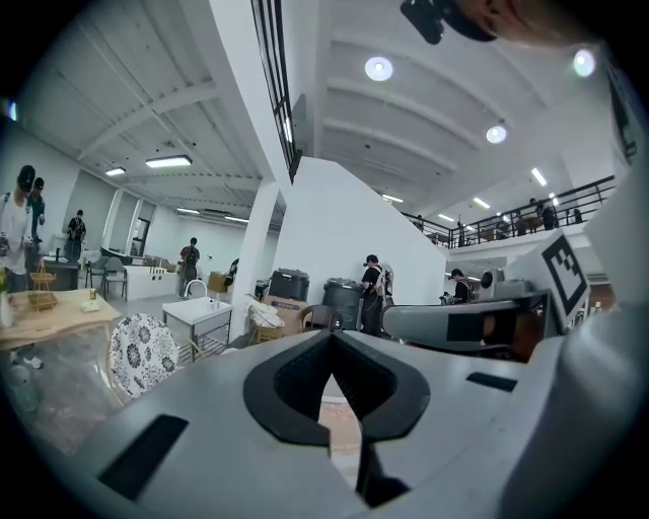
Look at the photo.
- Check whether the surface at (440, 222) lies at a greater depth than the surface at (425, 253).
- Yes
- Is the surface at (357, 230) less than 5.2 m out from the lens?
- Yes
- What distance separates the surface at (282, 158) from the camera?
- ~2.05 m
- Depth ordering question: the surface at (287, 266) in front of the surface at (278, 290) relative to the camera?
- No
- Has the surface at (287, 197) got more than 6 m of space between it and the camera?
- No
